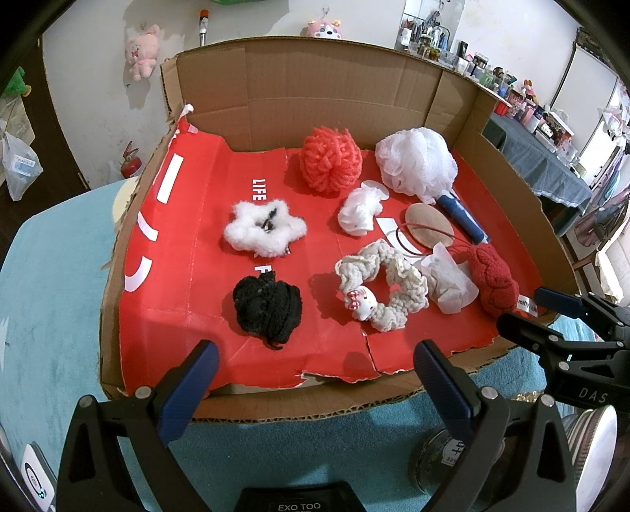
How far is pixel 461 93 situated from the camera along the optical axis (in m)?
0.196

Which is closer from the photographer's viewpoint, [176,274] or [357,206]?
[176,274]

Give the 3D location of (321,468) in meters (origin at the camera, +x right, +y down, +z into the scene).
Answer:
(0.004, 0.122, 0.115)

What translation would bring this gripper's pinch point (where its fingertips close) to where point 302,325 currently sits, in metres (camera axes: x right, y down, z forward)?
(-0.008, 0.000, 0.028)

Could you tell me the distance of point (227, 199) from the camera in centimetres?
20.6

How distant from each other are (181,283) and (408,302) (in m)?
0.150

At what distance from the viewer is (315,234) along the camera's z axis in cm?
19.7

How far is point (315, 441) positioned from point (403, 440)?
60 mm

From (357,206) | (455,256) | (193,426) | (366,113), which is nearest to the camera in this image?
(193,426)

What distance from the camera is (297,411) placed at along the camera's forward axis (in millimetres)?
102

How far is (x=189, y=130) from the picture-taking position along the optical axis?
19.5 centimetres

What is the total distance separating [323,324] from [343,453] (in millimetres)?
89

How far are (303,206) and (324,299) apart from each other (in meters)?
0.092

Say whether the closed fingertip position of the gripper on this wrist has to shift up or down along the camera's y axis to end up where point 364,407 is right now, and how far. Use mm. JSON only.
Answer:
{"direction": "down", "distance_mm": 30}

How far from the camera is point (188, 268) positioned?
0.152 m

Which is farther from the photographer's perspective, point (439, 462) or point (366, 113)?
point (366, 113)

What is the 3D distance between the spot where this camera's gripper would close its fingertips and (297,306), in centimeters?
2.3

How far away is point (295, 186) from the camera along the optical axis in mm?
226

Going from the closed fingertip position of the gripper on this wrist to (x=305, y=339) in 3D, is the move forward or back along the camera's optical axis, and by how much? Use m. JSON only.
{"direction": "forward", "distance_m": 0.023}

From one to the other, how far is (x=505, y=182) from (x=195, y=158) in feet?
1.111

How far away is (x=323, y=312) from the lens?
164 mm

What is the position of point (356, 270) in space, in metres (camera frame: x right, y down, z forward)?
(0.025, -0.002, 0.145)

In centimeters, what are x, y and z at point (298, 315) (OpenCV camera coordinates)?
(-1.0, 2.5, 14.5)

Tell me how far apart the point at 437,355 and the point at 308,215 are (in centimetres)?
15.7

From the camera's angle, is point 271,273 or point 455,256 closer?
point 271,273

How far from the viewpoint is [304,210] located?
21.0 centimetres

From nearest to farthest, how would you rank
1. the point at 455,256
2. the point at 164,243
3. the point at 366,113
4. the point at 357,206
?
1. the point at 164,243
2. the point at 357,206
3. the point at 455,256
4. the point at 366,113
